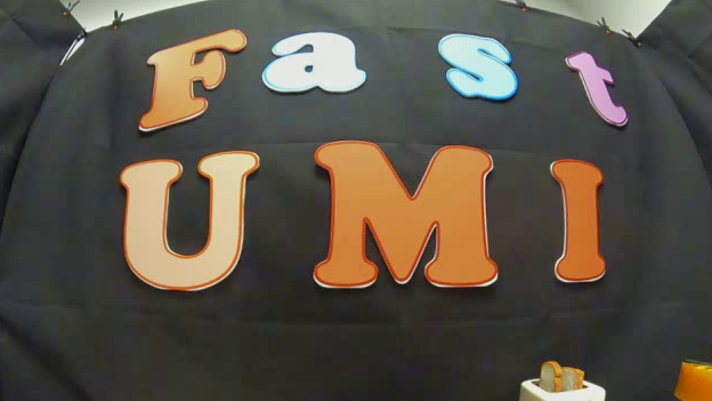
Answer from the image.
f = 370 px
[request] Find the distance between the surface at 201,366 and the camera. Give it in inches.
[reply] 24.5 in
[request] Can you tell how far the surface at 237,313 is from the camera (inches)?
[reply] 26.1 in
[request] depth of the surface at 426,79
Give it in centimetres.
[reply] 85.3 cm
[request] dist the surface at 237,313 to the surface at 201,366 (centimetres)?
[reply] 15.4 cm
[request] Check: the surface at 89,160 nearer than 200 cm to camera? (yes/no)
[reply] yes
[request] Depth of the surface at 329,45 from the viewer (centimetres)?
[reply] 87.7 cm
